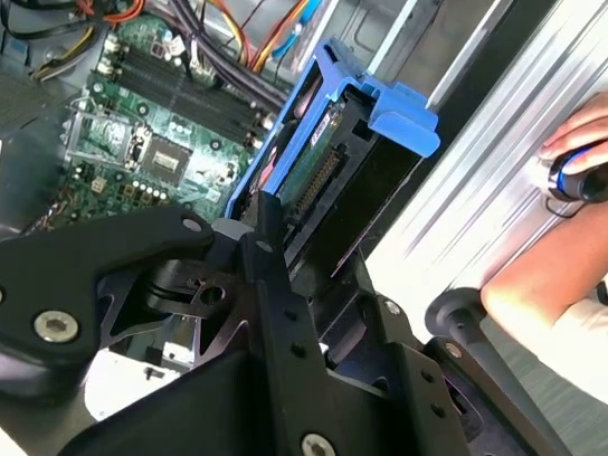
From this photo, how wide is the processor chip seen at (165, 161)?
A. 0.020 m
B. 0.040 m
B. 0.040 m
